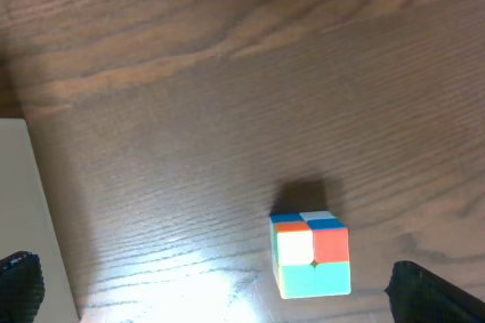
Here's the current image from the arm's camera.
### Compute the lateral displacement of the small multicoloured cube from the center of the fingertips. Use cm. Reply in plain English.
The sideways correction needed to align the end effector with the small multicoloured cube is 6.9 cm right.

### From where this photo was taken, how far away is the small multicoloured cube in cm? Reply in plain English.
Along the camera's viewing axis, the small multicoloured cube is 26.2 cm out.

